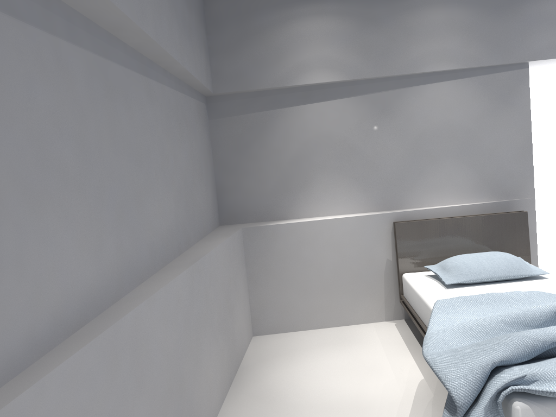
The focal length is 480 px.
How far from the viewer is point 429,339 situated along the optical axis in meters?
2.33

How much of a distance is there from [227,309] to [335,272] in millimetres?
1129

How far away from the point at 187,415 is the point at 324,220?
2.04 metres

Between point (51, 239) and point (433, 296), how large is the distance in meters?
2.44

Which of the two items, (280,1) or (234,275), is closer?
(234,275)

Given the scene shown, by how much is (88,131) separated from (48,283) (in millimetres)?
614

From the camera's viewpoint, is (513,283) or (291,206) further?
(291,206)

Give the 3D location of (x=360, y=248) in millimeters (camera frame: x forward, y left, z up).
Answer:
(3927, -675, -325)

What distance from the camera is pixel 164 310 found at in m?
2.05

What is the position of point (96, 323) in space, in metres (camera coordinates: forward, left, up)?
(1.62, 0.61, -0.39)

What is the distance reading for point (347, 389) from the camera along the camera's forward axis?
2.88 metres

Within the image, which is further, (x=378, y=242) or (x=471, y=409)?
(x=378, y=242)

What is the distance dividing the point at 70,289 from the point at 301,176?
2.73 m

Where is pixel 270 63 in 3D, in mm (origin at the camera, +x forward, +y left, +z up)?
(3900, 59, 1176)

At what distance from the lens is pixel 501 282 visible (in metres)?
3.30

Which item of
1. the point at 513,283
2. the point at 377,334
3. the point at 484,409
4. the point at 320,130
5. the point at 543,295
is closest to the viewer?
the point at 484,409

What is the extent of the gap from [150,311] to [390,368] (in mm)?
1825

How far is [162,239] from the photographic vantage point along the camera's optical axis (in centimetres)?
252

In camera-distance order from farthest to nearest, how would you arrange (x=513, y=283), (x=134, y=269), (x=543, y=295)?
(x=513, y=283) > (x=543, y=295) > (x=134, y=269)

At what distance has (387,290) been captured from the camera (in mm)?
3968

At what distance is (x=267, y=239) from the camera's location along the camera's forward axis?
388 centimetres

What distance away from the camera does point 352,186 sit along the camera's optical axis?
405 cm

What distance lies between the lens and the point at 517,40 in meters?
3.84
